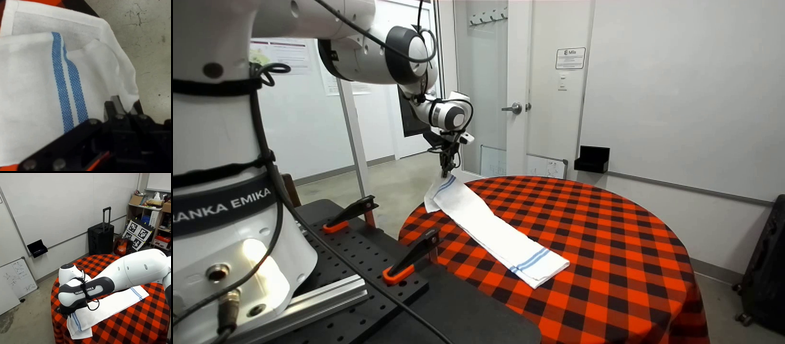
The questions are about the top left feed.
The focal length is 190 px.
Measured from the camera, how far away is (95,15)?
0.801ft

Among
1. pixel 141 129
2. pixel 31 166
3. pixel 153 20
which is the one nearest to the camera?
pixel 31 166

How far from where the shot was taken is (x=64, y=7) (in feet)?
0.771

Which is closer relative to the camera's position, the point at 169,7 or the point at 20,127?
the point at 20,127

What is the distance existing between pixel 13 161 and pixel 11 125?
0.136 feet

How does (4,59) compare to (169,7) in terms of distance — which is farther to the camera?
(169,7)

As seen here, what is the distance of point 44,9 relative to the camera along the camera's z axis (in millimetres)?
227

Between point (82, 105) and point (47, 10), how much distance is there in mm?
123

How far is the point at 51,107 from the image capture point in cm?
20.7

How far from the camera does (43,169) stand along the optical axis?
0.083 meters

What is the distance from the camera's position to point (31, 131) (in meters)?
0.208

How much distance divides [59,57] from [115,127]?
0.392ft

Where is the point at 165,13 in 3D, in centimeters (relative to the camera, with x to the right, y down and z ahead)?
(42.8, -38.6, 100.4)

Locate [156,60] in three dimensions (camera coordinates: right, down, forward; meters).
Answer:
(0.393, -0.139, 1.034)

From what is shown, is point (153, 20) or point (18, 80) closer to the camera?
point (18, 80)

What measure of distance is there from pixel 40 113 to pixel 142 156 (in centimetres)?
14.3

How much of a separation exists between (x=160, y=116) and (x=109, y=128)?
1.056 meters

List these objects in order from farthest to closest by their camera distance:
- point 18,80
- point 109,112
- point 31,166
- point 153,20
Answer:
1. point 153,20
2. point 18,80
3. point 109,112
4. point 31,166

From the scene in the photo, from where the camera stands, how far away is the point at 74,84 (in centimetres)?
20.6

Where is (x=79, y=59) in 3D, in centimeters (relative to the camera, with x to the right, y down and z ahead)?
(-0.7, -3.0, 21.6)

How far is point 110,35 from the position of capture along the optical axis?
0.226 m

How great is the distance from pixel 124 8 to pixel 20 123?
92.8 centimetres

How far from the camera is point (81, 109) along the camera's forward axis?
203mm
